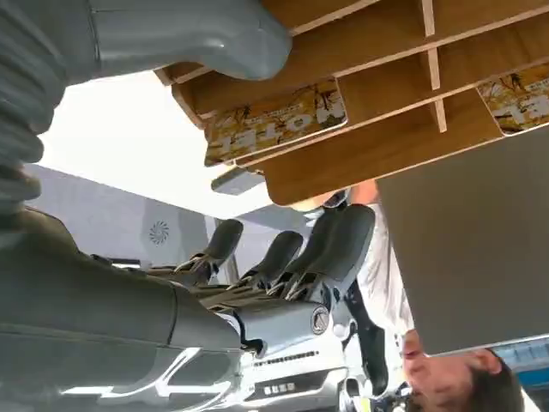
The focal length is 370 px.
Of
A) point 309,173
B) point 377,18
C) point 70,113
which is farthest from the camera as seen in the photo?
point 70,113

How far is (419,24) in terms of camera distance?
0.138 metres

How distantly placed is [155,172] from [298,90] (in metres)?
0.336

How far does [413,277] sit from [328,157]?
12.1 centimetres

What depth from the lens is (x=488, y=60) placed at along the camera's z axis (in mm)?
150

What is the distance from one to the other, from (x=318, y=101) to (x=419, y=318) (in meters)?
0.179

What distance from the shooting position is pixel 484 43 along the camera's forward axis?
0.500ft

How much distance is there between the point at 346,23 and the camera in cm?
14.9

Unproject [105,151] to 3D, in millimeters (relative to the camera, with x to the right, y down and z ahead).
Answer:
(-171, -55, 386)

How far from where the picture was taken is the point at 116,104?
12.62 inches

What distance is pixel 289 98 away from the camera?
15.0 cm

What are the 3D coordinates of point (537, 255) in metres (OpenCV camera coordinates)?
(0.173, 0.033, 0.234)

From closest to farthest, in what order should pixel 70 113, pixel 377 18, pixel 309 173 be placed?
1. pixel 377 18
2. pixel 309 173
3. pixel 70 113

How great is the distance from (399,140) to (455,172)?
0.392 ft

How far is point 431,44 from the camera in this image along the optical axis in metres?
0.137

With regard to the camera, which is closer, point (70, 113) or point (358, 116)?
point (358, 116)

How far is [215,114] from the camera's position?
162mm

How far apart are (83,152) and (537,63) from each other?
1.243 feet

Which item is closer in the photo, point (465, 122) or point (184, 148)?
point (465, 122)

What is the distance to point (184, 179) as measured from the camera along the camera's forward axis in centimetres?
49.1

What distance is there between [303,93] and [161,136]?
0.265m

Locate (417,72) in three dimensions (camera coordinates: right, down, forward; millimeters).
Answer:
(64, -60, 162)

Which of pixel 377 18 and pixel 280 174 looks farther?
pixel 280 174
